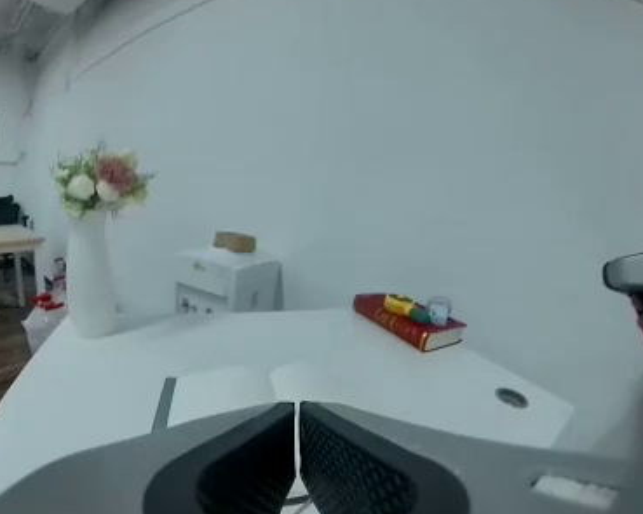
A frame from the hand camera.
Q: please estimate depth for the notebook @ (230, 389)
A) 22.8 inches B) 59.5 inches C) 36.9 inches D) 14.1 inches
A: D)
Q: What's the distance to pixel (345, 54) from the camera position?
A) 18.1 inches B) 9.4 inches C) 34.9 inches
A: C)
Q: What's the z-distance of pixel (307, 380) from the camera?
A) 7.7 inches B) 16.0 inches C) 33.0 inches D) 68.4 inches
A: B)
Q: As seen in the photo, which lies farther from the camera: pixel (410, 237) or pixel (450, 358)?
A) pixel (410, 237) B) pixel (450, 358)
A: A)
